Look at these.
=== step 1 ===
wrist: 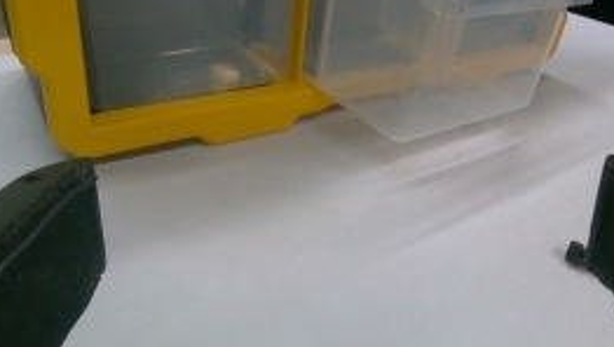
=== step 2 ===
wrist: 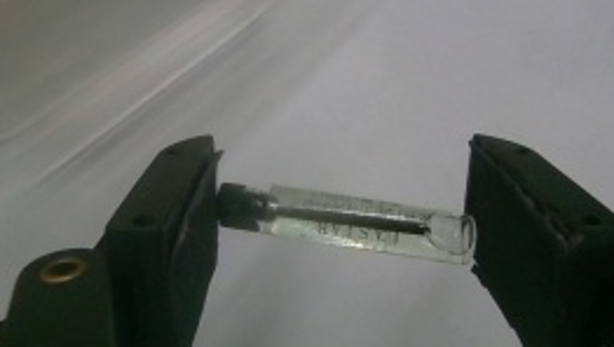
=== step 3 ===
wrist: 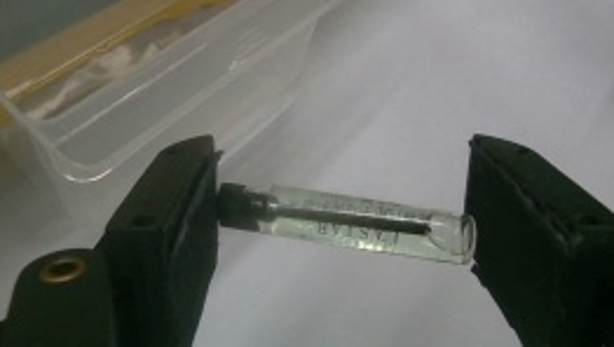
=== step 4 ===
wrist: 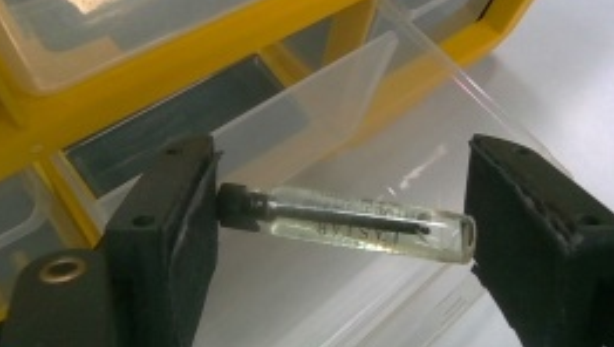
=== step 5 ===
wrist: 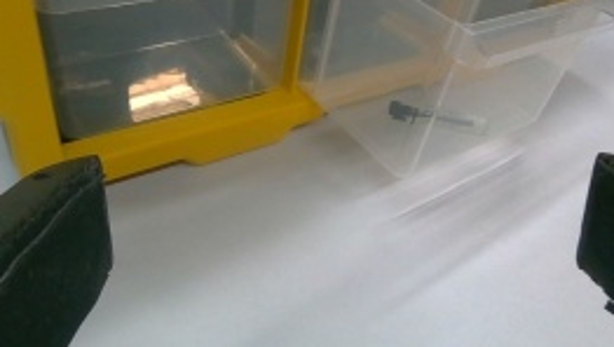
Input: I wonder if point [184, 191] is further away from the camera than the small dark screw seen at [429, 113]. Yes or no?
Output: Yes.
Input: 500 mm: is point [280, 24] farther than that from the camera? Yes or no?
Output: No.
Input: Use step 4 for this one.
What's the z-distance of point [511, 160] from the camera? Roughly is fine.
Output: About 83 mm.
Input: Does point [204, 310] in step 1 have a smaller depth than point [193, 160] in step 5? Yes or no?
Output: Yes.
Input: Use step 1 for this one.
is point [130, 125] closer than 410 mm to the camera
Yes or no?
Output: Yes.
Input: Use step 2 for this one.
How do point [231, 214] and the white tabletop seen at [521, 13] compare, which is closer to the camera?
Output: Point [231, 214].
